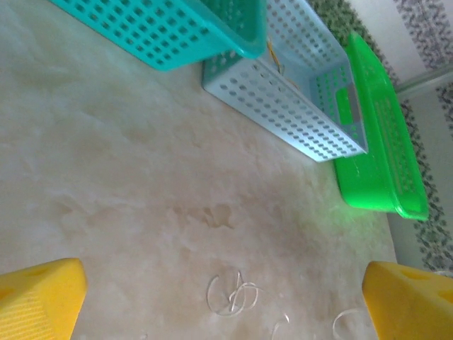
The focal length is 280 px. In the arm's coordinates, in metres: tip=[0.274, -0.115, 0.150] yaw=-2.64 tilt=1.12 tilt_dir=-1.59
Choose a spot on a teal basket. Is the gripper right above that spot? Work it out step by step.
Teal basket: pixel (170, 35)
Spot straight below the gripper: (74, 285)
Error right in the image ≈ 0.010 m
Error up in the image ≈ 0.185 m
Image right, in the arm's axes = (cos(yaw), sin(yaw)) = (cos(-2.64), sin(-2.64)) = (-0.877, -0.481)
Image up, in the arm's axes = (-sin(yaw), cos(yaw)) = (0.481, -0.877)
Move = error right × image right + error up × image up = 0.010 × (-0.877, -0.481) + 0.185 × (0.481, -0.877) = (0.080, -0.167) m
Target = tip + move = (0.274, -0.115) + (0.080, -0.167) = (0.354, -0.282) m
Length of the move = √(0.080² + (-0.167)²) = 0.185 m
Lined up (within 0.02 m)? 0.185 ≥ 0.02, so no
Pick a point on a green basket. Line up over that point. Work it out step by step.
Green basket: pixel (381, 180)
Spot straight below the gripper: (74, 285)
Error right in the image ≈ 0.404 m
Error up in the image ≈ 0.172 m
Image right, in the arm's axes = (cos(yaw), sin(yaw)) = (cos(-2.64), sin(-2.64)) = (-0.877, -0.481)
Image up, in the arm's axes = (-sin(yaw), cos(yaw)) = (0.481, -0.877)
Move = error right × image right + error up × image up = 0.404 × (-0.877, -0.481) + 0.172 × (0.481, -0.877) = (-0.272, -0.345) m
Target = tip + move = (0.274, -0.115) + (-0.272, -0.345) = (0.002, -0.460) m
Length of the move = √((-0.272)² + (-0.345)²) = 0.439 m
Lined up to begin with (within 0.02 m)? 0.439 ≥ 0.02, so no
